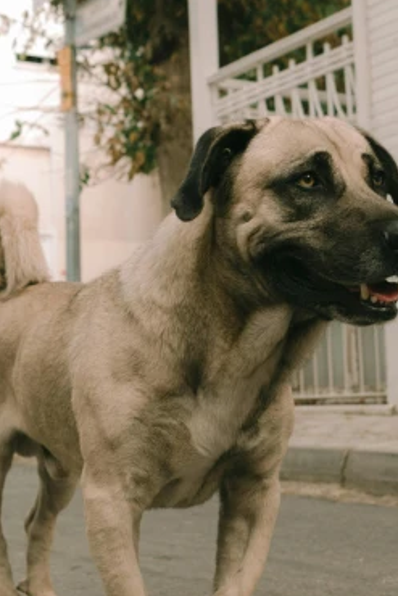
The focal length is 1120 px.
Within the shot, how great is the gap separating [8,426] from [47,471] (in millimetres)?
240

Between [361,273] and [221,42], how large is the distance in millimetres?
11782

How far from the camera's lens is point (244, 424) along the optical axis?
2787mm

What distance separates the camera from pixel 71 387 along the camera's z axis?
3078 mm

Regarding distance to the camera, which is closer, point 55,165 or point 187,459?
point 187,459

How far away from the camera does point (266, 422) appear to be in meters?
2.84

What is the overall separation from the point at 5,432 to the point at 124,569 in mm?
963

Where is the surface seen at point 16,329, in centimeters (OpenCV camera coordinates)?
(-57, 10, 353)

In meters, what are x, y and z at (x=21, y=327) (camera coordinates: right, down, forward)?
(-0.55, 0.09, 3.51)

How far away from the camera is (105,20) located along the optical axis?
10004 mm

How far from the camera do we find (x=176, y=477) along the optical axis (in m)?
2.82

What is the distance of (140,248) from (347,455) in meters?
3.98

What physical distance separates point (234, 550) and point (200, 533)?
2511 mm

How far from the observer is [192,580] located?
13.9 feet

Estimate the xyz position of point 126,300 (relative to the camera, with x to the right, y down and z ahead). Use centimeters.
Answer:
(-19, 1, 290)

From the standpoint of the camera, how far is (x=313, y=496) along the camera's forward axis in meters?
6.45

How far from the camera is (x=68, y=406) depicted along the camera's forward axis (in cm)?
317

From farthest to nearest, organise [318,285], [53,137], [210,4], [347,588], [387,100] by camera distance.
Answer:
[53,137] > [210,4] > [387,100] > [347,588] > [318,285]

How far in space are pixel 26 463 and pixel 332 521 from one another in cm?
448

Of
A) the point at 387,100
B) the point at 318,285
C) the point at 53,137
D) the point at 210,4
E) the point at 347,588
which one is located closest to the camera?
the point at 318,285

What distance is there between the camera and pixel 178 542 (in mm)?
5198

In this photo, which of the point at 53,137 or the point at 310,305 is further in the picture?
the point at 53,137
